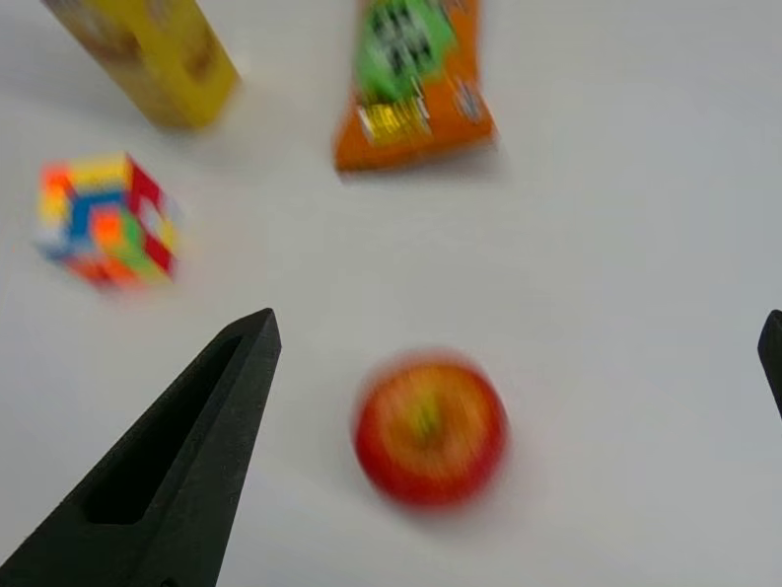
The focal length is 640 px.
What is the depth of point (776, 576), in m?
0.333
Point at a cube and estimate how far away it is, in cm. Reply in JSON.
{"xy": [107, 235], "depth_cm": 39.2}
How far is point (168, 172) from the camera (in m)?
0.471
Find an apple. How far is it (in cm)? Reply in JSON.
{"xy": [432, 425], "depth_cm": 31.1}
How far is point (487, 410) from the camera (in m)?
0.319
